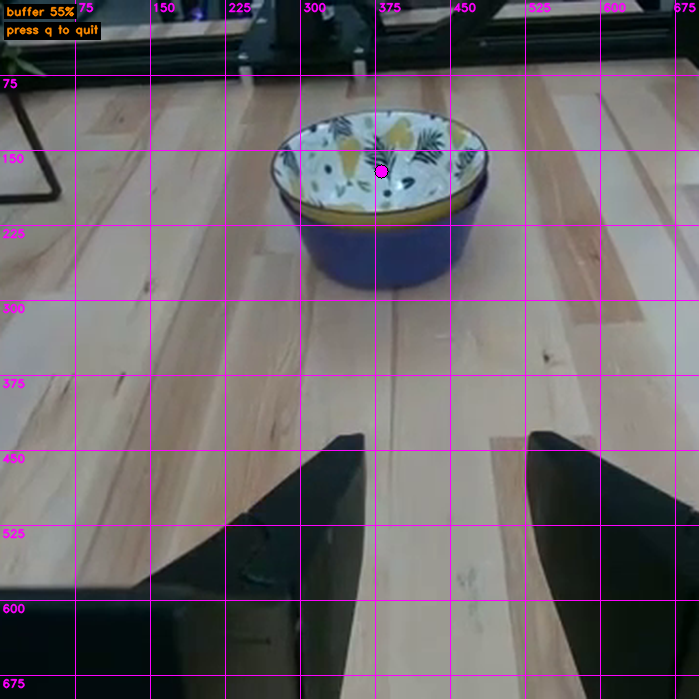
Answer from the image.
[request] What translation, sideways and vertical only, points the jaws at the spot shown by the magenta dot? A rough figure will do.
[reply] Left 2 cm and up 3 cm.
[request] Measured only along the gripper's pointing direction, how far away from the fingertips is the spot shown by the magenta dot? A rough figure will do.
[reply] 32 cm.
